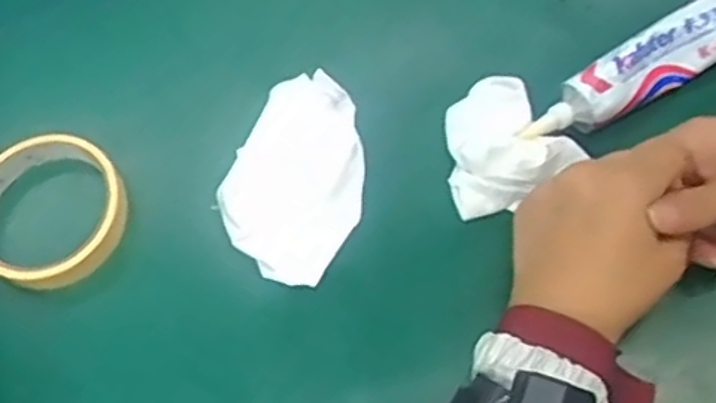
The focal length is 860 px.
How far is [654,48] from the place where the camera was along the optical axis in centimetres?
50.1

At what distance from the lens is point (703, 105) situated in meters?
0.51

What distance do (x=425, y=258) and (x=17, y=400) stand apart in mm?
241

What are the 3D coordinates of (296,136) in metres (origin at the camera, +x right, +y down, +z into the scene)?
(-0.036, -0.038, 0.505)

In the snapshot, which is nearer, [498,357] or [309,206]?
[498,357]

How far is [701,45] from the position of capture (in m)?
0.50

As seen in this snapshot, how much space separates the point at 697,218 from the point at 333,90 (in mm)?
220

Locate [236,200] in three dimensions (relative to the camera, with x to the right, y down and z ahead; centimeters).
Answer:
(-6.8, 0.0, 48.3)

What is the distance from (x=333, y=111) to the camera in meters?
0.52

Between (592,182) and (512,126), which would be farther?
(512,126)

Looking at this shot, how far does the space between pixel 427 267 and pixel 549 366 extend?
0.11 m

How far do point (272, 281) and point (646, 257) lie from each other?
0.644 ft

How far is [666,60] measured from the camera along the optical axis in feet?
1.65

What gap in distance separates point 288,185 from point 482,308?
0.423 feet

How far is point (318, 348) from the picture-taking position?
464 millimetres

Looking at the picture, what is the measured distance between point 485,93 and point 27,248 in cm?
27.3

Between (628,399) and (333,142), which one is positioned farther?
(333,142)

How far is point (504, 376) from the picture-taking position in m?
0.38

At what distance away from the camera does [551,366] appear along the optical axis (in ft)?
1.26

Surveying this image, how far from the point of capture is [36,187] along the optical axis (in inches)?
19.93

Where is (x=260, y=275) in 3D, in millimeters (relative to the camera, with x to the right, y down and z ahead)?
(-54, 41, 474)
